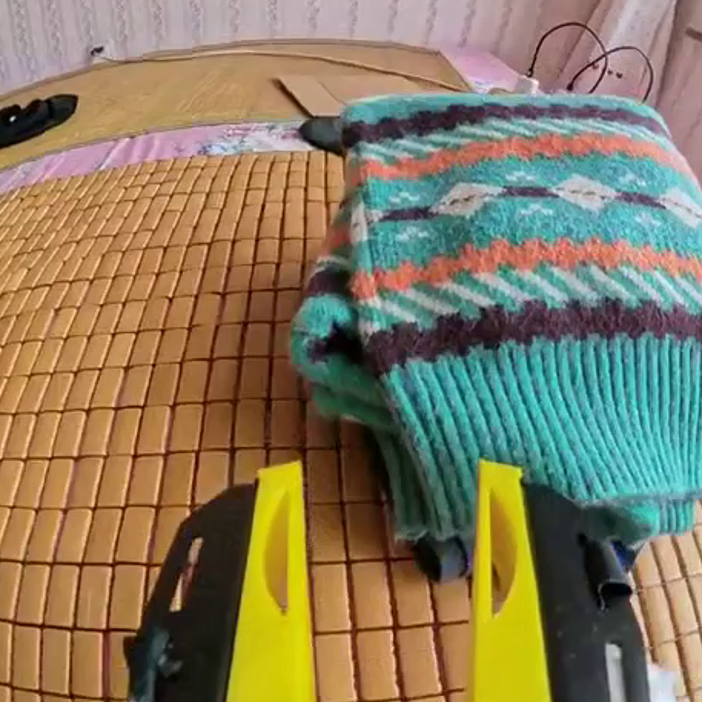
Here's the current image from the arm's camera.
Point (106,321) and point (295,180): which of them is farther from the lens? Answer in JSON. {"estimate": "point (295,180)"}
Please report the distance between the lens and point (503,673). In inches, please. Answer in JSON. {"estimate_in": 2.0}
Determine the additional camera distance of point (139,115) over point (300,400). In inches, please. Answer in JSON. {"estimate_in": 16.2}
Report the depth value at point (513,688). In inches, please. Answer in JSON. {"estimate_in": 1.9}
